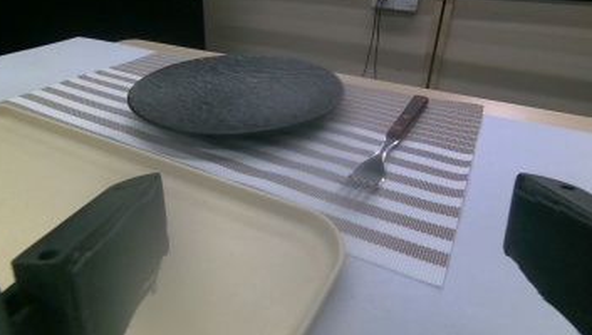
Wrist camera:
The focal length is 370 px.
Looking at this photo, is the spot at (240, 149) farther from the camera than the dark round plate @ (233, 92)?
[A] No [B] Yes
A

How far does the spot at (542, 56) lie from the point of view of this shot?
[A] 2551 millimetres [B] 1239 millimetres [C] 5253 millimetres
B

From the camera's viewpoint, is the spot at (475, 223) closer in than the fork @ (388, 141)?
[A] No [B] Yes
B

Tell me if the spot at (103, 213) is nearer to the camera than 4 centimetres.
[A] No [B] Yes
A

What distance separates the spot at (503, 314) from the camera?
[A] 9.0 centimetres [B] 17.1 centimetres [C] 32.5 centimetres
B

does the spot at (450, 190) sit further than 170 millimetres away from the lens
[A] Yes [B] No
A

